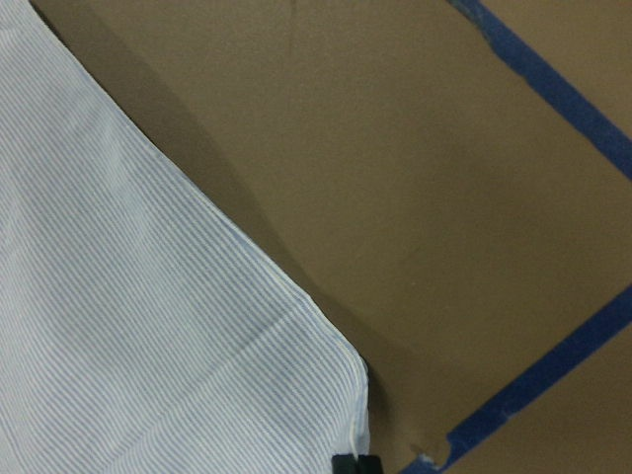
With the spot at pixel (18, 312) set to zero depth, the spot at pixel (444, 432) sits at -4.2 centimetres.
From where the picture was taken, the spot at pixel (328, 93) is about 18.8 centimetres away.
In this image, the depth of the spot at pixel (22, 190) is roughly 22.1 centimetres.
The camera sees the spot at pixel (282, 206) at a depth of 19.3 centimetres.
